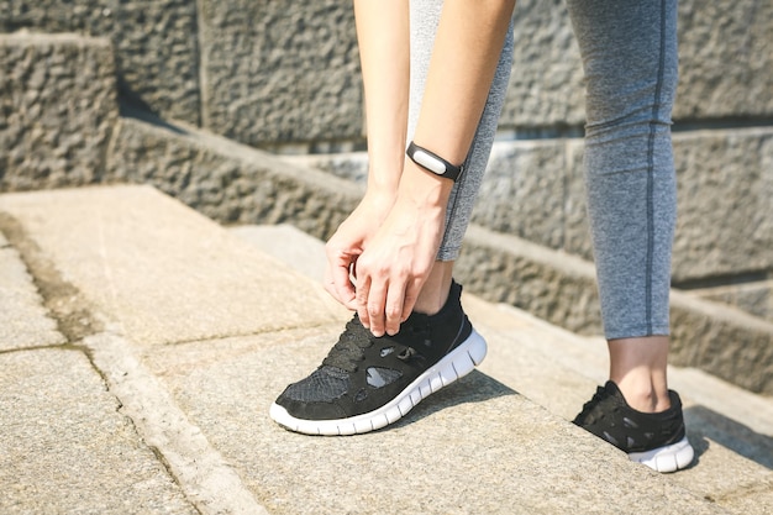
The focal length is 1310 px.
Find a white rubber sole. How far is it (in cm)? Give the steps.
Pixel: (400, 403)
Opposite edges: (292, 430), (484, 356)
Size in the image = sqrt((484 - 292)**2 + (430 - 356)**2) = 206 px
Real size ~ 22.3 cm
Depth = focal length * real size / size in the image = 1310 * 22.3 / 206 = 141.8 cm
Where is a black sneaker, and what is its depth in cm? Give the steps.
Pixel: (380, 374)
Opposite edges: (279, 424), (474, 330)
Size in the image = sqrt((474 - 279)**2 + (424 - 330)**2) = 216 px
Real size ~ 23.2 cm
Depth = focal length * real size / size in the image = 1310 * 23.2 / 216 = 140.7 cm
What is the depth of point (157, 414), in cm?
140.9
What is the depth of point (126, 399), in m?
1.444
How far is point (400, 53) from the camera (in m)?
1.433
